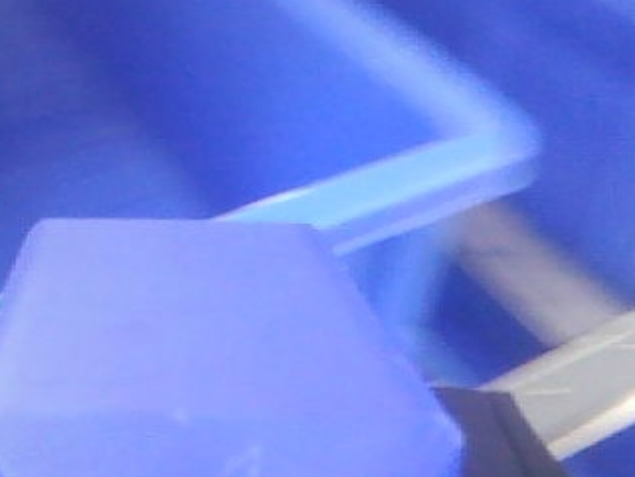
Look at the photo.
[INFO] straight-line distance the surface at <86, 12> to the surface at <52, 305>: 51.4 cm
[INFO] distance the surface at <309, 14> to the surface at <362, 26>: 2.2 cm
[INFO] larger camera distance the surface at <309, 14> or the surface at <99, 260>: The surface at <309, 14>
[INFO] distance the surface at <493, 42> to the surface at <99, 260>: 40.8 cm
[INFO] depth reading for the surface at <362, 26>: 37.5 cm
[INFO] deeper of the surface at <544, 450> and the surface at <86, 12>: The surface at <86, 12>
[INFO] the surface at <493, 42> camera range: 49.0 cm
